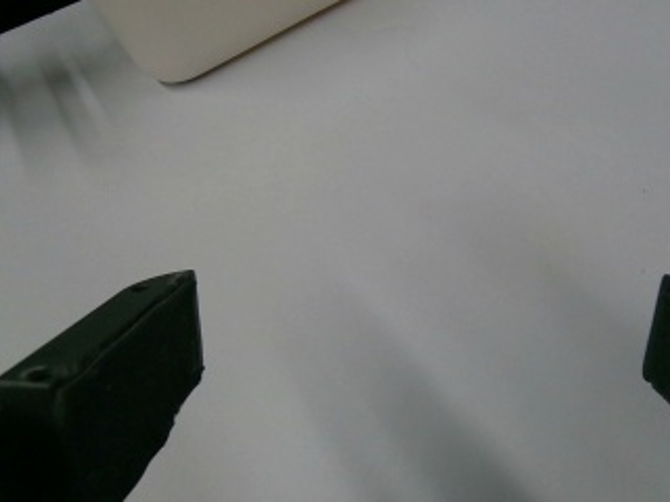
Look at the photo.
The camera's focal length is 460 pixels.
Question: Report the depth value at the point at (516, 59). (in mm) Reply in plain English.
Answer: Roughly 273 mm.

Question: Report the depth value at the point at (340, 78). (in mm) Reply in plain English.
Answer: Roughly 310 mm.

Question: Report the depth value at the point at (365, 254). (in mm) Reply in plain English.
Answer: Roughly 214 mm.

Question: Report the depth value at the point at (352, 164). (in mm) Reply in plain English.
Answer: Roughly 254 mm.

